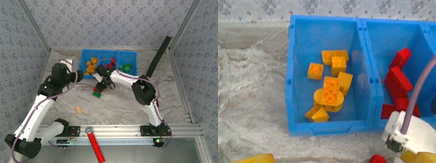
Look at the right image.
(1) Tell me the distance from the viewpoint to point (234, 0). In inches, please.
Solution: 20.3 inches.
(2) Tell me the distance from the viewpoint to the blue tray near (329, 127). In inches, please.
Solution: 13.0 inches.
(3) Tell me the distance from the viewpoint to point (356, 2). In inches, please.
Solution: 22.2 inches.
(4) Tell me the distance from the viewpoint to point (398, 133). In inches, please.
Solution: 8.6 inches.
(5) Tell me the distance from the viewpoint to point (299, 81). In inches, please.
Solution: 16.9 inches.
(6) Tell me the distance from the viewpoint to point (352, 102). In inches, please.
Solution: 16.6 inches.
